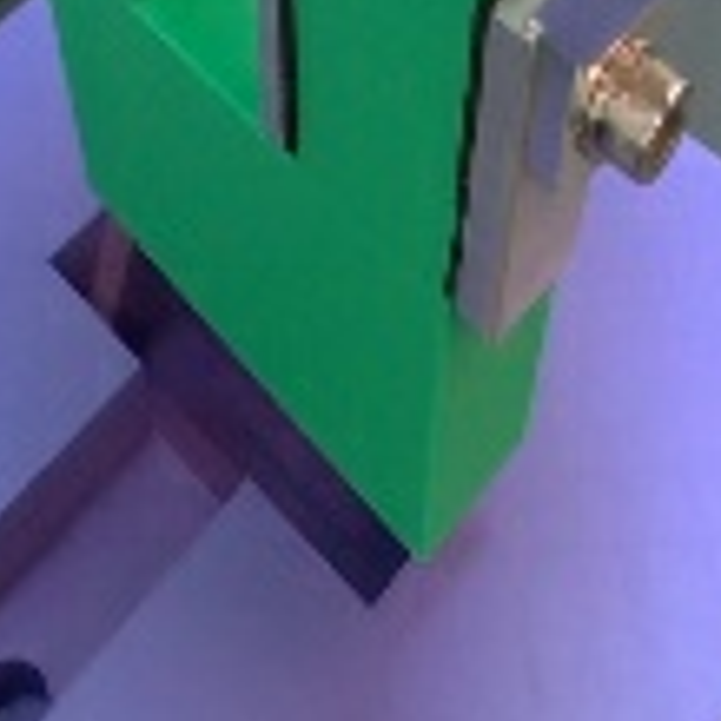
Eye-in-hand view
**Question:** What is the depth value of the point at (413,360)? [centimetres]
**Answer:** 15.6 cm

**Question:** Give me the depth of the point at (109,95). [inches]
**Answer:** 7.7 in

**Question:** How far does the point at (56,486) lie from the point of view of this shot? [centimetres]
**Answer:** 22.9 cm

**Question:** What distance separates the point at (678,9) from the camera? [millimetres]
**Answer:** 378 mm

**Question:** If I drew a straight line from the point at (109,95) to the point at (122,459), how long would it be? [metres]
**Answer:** 0.075 m

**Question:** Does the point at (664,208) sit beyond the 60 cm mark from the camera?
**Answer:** No

